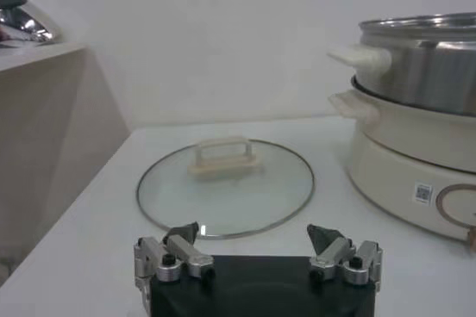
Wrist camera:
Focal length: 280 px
The camera sees the handle at pixel <369, 59> at a depth of 0.296 m.
The actual length of the handle at pixel <369, 59> is close to 0.075 m.
